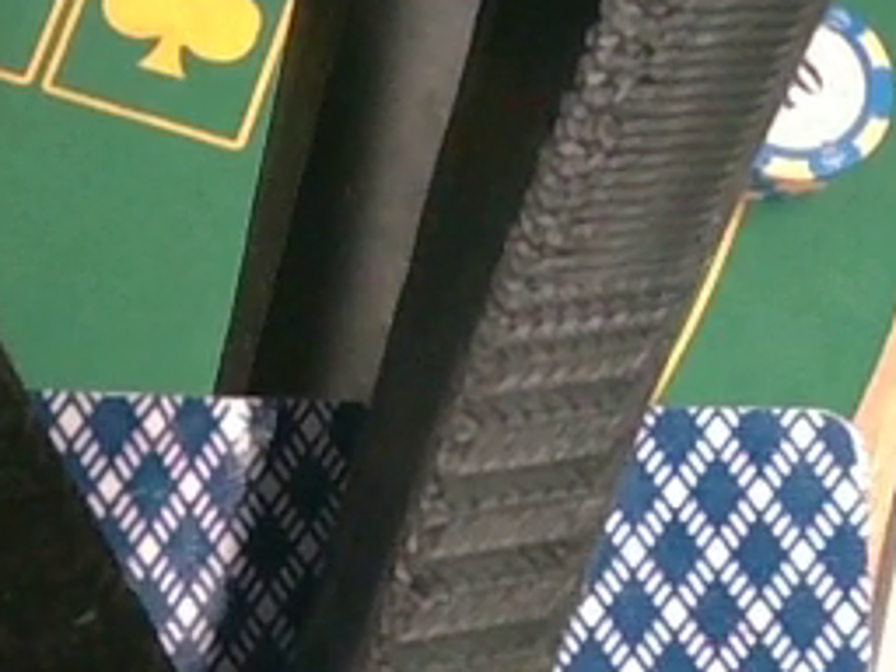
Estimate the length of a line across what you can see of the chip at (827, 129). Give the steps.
True span: about 3.6 cm
Opposite edges: (797, 195), (873, 33)
Span in pixels = sqrt((873 - 797)^2 + (195 - 33)^2) = 179 px
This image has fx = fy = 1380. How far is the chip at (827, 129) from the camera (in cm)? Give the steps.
Depth = focal length * true span / span in pixels = 1380 * 3.6 / 179 = 27.8 cm
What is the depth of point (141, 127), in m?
0.277
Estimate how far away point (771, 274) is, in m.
0.272
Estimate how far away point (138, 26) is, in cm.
28.1
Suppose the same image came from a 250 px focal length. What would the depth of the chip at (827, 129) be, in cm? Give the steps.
Depth = focal length * true span / span in pixels = 250 * 3.6 / 179 = 5.0 cm
